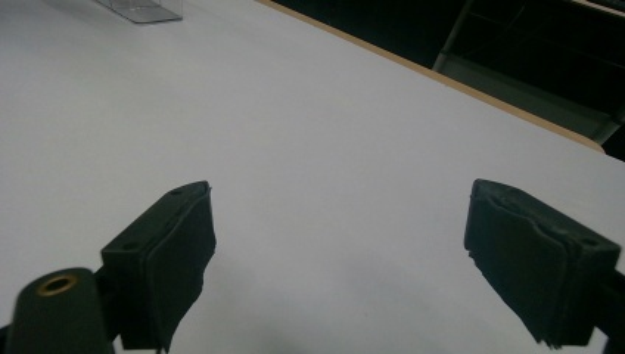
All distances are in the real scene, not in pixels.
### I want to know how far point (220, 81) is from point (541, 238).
Point (541, 238) lies at a distance from point (220, 81) of about 263 millimetres.

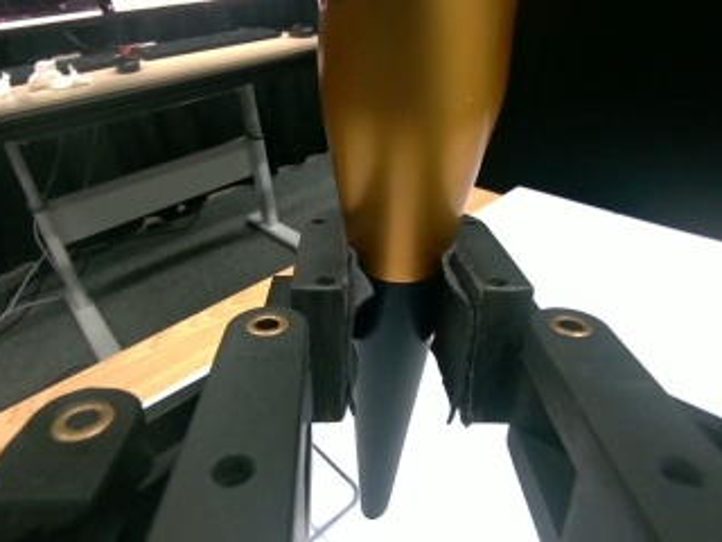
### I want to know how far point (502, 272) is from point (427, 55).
Point (427, 55) lies at a distance from point (502, 272) of about 37 millimetres.

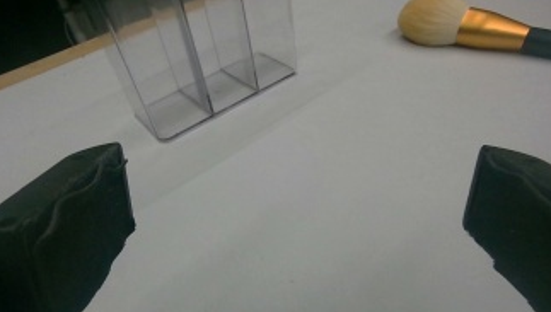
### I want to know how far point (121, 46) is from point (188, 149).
Point (188, 149) lies at a distance from point (121, 46) of about 74 millimetres.

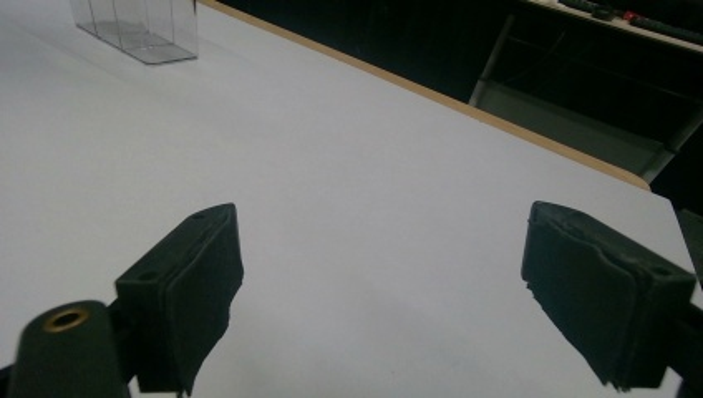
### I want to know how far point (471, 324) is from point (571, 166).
Point (571, 166) lies at a distance from point (471, 324) of about 266 millimetres.

